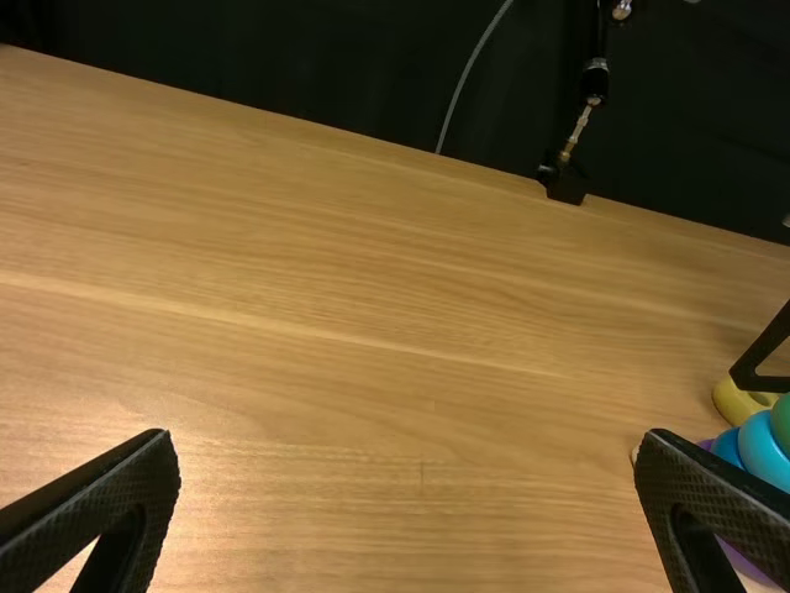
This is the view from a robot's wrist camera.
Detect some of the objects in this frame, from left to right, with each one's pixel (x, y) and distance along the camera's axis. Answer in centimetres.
black metal clamp mount: [563, 179]; 57.9 cm
colorful plastic toy: [725, 446]; 24.6 cm
colorful plastic toy: [760, 454]; 22.4 cm

